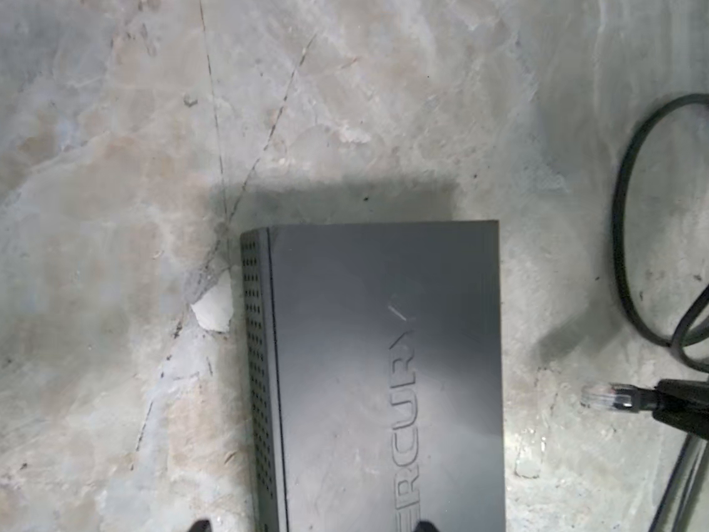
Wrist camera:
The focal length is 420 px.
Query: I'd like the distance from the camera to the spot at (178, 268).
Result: ~14.3 centimeters
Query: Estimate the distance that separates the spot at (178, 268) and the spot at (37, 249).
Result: ~4.3 centimeters
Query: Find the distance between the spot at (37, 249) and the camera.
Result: ~12.3 centimeters
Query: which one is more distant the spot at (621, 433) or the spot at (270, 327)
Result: the spot at (621, 433)
